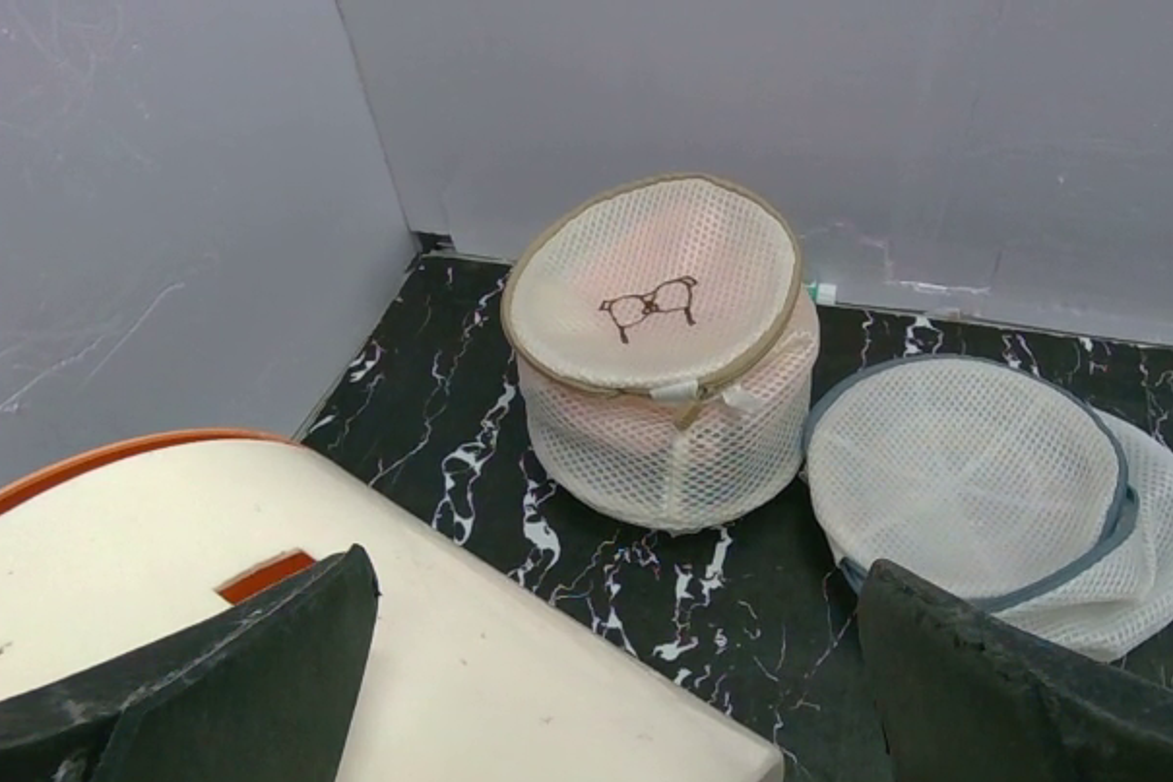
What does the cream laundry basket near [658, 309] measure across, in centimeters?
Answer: 16.4cm
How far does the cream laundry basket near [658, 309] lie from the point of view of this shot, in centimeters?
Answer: 46.3cm
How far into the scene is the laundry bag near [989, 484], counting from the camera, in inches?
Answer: 17.4in
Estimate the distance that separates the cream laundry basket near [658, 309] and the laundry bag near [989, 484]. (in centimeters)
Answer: 20.1cm
